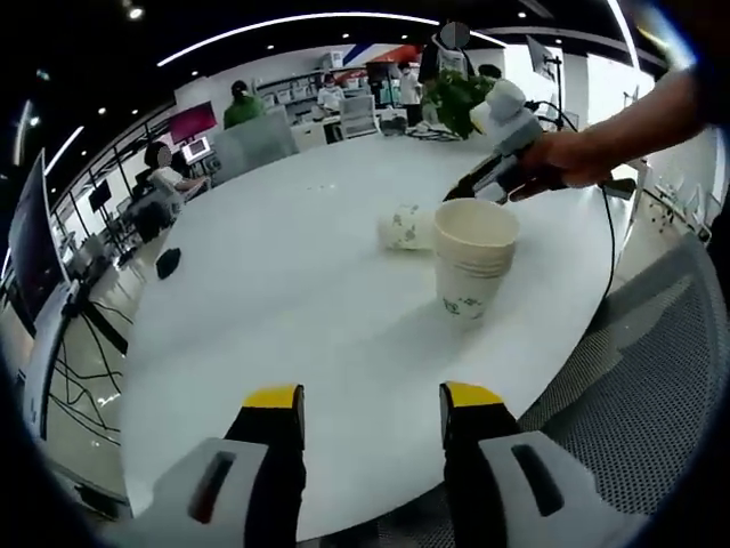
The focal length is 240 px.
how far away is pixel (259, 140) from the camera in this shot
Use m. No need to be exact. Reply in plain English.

The camera is separated from pixel (259, 140) by 1.09 metres.

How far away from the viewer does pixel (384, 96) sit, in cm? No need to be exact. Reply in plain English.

In camera coordinates, pixel (384, 96) has a depth of 308 centimetres.

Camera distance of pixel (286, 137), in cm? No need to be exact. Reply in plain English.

Seen from the camera, pixel (286, 137) lies at a depth of 115 centimetres.

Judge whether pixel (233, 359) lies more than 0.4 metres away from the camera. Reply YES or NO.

NO

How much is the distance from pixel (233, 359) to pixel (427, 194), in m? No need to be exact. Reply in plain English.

The Euclidean distance from pixel (233, 359) to pixel (427, 194) measures 0.44 metres.

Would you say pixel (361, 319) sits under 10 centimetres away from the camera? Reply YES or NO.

NO

